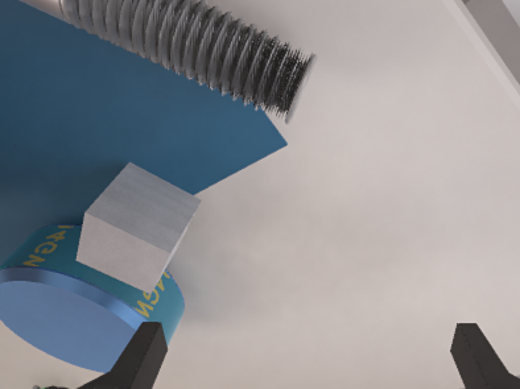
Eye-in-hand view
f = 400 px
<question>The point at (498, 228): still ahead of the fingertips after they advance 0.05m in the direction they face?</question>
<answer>no</answer>
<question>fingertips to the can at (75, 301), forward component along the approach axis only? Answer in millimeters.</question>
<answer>23mm</answer>
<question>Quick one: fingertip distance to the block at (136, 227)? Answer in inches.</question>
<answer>2.9in</answer>
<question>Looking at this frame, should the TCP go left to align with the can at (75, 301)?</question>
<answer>yes</answer>
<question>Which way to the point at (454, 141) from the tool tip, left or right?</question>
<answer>right</answer>
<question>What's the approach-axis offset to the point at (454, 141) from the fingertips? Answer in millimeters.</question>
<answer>18mm</answer>
